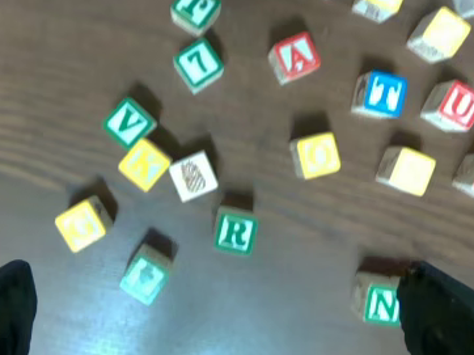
Cropping away the upper part of the picture bit by bit, which of the red-edged cube located at 293,55 or the yellow cube located at 145,163 is the last to remain?

the yellow cube

When pixel columns are numbered from the right, which object has the smaller column index, the yellow cube located at 145,163 or the red-edged cube located at 293,55?

the red-edged cube

For someone opposite the camera, to bring the red-edged cube located at 293,55 closer to the yellow cube located at 145,163, should I say move it to your right or left?

right

If the image is covered over from the top downward, is the red-edged cube located at 293,55 hidden before the yellow cube located at 145,163?

yes

